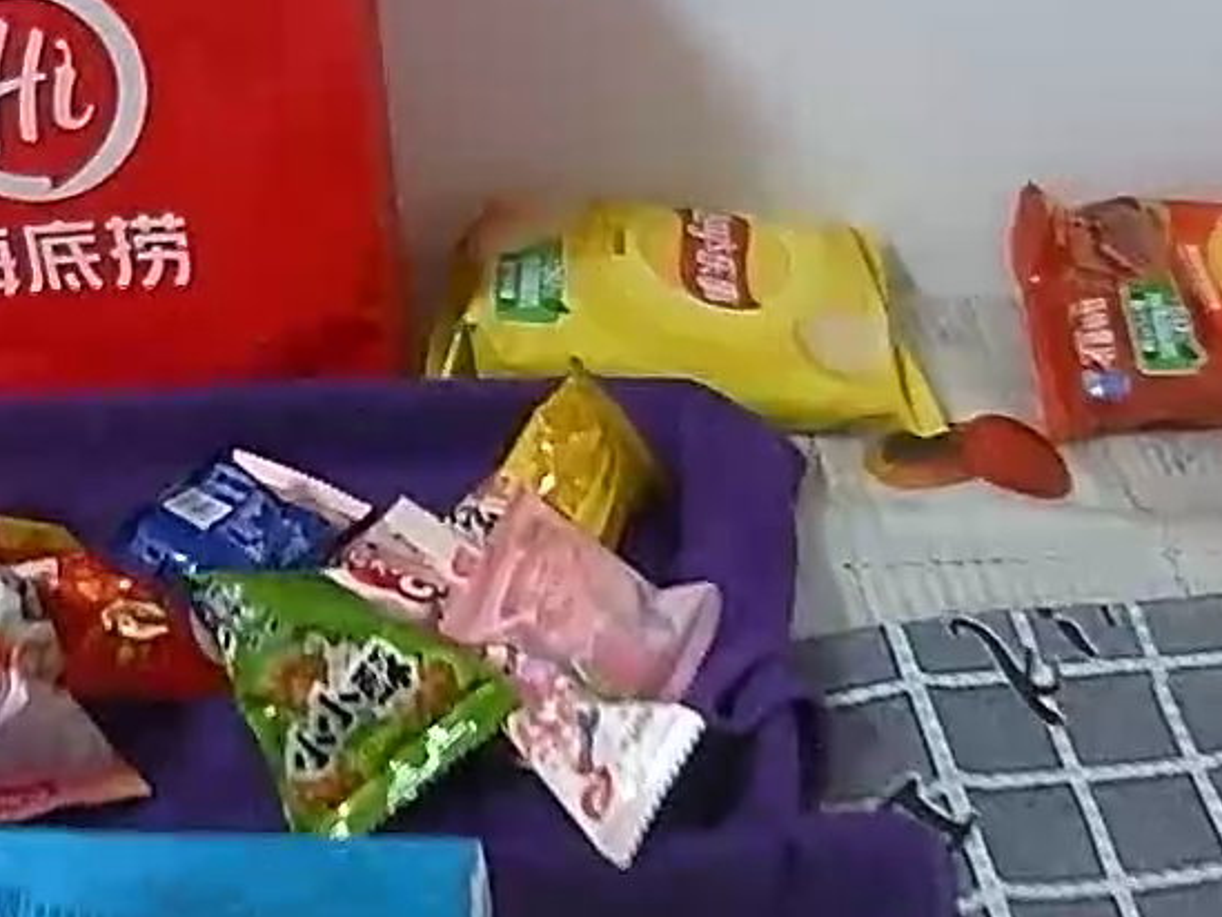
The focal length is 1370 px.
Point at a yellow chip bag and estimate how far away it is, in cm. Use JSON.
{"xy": [682, 292], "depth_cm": 49.8}
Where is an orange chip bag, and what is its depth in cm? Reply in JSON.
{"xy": [1205, 314], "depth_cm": 49.0}
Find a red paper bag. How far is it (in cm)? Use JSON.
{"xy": [47, 70], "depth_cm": 40.4}
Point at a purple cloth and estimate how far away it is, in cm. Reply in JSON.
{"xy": [782, 849], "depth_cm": 31.9}
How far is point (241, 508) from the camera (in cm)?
42.4
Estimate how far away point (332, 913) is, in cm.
28.6
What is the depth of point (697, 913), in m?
0.331
